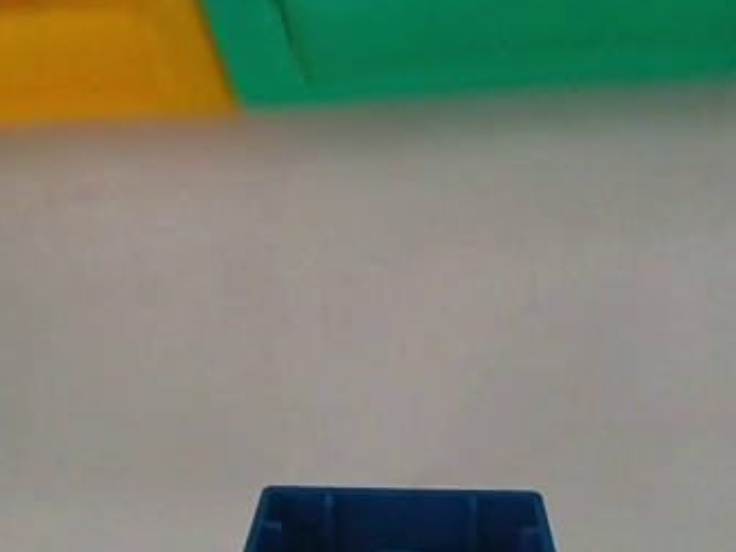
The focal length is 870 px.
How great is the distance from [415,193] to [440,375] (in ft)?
0.149

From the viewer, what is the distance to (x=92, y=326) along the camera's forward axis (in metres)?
0.239

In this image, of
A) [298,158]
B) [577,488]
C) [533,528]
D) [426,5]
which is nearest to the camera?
[533,528]

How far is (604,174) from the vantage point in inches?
8.24

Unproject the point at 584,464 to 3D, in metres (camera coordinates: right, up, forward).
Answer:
(0.052, -0.046, 0.207)

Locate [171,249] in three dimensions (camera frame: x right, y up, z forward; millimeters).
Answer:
(-52, 7, 234)

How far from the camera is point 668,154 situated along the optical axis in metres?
0.206

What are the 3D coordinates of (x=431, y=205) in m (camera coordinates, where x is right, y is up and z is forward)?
(0.016, 0.017, 0.219)

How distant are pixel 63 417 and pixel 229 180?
0.081 m

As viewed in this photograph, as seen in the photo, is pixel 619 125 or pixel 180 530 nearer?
pixel 619 125

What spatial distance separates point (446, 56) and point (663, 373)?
89mm

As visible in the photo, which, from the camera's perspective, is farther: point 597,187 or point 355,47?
point 597,187

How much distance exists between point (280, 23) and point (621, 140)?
0.084m

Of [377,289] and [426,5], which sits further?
[377,289]

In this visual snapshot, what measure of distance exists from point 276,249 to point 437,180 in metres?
0.045

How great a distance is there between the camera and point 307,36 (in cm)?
18.3

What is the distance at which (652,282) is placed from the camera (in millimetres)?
205

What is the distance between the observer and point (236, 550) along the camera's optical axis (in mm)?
226

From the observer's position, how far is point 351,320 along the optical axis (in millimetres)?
222

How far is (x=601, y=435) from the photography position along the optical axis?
0.206 metres

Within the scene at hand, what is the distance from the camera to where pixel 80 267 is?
240 millimetres

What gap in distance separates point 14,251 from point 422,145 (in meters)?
0.117

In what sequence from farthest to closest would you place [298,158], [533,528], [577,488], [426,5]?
[298,158]
[577,488]
[426,5]
[533,528]
